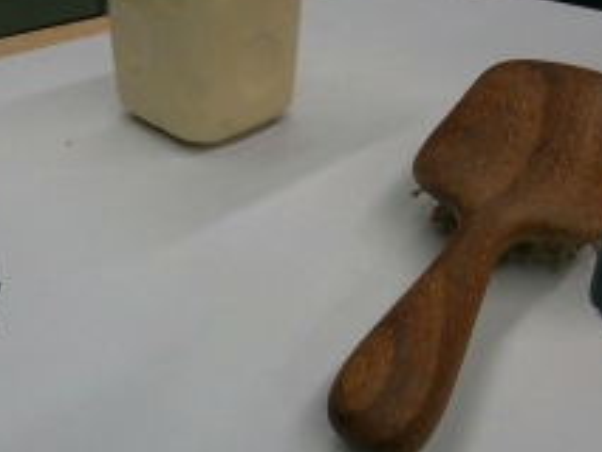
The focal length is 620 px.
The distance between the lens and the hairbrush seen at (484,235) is 223 millimetres.
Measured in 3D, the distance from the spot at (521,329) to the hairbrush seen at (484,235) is 38 millimetres.
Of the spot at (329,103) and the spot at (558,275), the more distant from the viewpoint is the spot at (329,103).
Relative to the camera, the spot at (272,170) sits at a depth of 310 millimetres.
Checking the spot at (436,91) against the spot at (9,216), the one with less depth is the spot at (9,216).
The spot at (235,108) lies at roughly 313 millimetres from the camera.
